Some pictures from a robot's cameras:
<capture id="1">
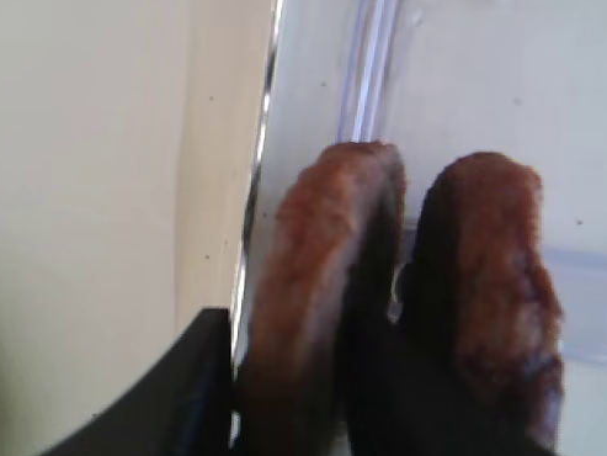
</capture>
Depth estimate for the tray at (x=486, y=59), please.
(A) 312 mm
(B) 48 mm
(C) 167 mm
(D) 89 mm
(C) 167 mm
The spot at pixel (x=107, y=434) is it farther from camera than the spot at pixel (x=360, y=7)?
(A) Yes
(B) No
(B) No
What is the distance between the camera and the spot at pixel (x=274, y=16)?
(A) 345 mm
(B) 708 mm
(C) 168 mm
(C) 168 mm
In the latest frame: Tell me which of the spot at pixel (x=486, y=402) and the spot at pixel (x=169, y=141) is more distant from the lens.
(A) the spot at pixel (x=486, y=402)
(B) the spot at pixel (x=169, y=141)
(B) the spot at pixel (x=169, y=141)
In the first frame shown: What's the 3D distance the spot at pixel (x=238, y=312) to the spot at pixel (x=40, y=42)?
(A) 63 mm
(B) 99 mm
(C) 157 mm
(B) 99 mm
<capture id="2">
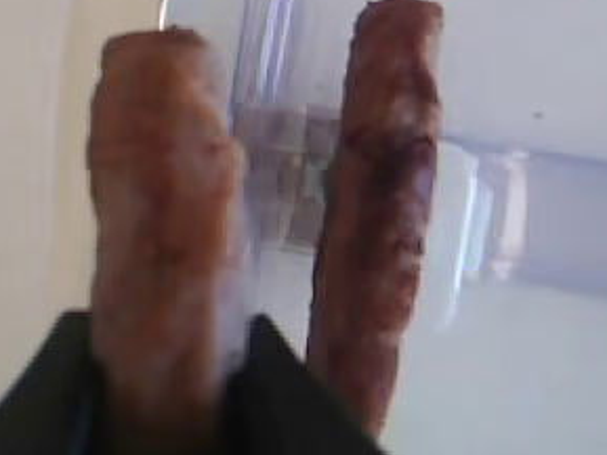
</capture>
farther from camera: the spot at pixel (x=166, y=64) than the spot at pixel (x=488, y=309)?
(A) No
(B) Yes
(A) No
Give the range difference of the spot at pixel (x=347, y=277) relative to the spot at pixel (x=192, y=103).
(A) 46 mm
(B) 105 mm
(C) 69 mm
(C) 69 mm
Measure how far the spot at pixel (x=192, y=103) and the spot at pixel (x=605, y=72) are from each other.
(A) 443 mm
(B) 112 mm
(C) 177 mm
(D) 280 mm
(C) 177 mm
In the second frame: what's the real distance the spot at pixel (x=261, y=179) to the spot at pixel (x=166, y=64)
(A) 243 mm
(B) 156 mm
(B) 156 mm
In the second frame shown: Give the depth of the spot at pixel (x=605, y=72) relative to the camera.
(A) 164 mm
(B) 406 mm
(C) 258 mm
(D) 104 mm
(C) 258 mm
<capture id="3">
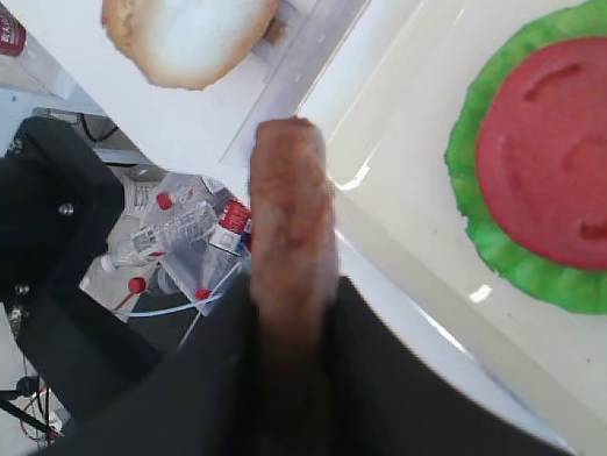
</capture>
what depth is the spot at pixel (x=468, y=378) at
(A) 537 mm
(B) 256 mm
(B) 256 mm
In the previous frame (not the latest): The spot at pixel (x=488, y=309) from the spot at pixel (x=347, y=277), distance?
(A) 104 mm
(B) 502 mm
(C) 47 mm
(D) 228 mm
(A) 104 mm
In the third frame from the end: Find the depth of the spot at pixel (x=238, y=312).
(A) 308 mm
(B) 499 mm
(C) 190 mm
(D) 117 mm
(C) 190 mm
